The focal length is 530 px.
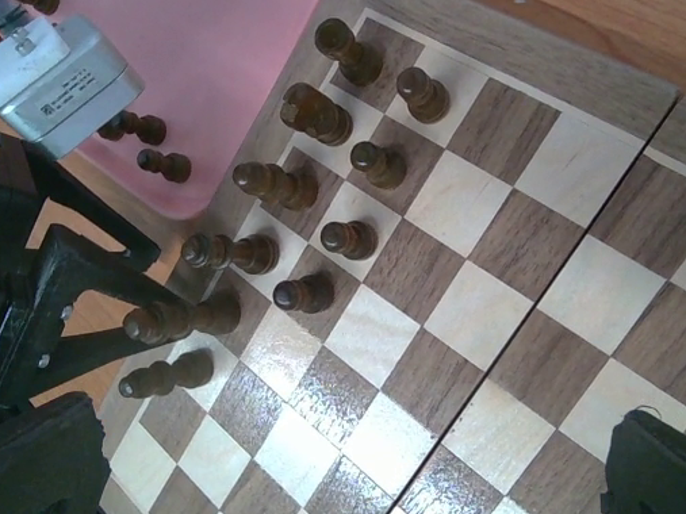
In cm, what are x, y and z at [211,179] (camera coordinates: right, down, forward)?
(-6.8, -4.0, 27.3)

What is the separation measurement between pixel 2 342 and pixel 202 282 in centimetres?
8.7

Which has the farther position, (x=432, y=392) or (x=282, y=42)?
(x=282, y=42)

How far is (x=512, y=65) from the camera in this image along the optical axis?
19.0 cm

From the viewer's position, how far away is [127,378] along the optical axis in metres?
0.21

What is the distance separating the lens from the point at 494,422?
188mm

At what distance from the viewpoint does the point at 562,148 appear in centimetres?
18.2

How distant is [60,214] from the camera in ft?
1.07

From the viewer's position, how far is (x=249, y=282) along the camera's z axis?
0.771 feet

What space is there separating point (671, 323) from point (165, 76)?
0.27 m

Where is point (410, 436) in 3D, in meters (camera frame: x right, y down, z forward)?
(0.026, 0.068, 0.201)

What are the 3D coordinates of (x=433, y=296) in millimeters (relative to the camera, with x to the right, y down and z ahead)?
(34, 15, 199)

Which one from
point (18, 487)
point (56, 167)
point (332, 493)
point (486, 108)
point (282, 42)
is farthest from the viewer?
point (282, 42)

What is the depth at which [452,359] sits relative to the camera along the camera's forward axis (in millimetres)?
195

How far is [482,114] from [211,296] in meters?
0.14

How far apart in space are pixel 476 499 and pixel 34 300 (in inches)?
6.59

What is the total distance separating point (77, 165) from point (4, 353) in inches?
6.82

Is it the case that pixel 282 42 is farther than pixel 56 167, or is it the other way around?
pixel 282 42

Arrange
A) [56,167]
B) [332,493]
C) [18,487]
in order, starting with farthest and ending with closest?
[56,167] → [332,493] → [18,487]

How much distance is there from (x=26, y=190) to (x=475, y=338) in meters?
0.17

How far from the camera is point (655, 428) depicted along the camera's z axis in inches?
3.15

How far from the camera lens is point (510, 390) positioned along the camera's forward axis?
0.611ft
